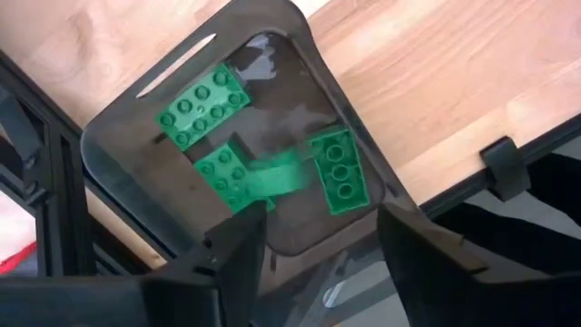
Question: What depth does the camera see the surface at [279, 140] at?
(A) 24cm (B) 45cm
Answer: A

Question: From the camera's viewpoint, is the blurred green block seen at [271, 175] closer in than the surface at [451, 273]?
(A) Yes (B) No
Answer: B

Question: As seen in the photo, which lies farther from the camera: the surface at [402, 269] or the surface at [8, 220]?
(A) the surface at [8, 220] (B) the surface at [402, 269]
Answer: A

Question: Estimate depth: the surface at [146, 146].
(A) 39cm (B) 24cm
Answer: B

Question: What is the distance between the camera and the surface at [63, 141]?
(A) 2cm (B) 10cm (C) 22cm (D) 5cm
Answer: C

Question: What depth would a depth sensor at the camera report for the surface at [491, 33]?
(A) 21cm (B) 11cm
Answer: A

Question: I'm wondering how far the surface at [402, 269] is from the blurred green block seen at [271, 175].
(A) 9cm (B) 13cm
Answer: B

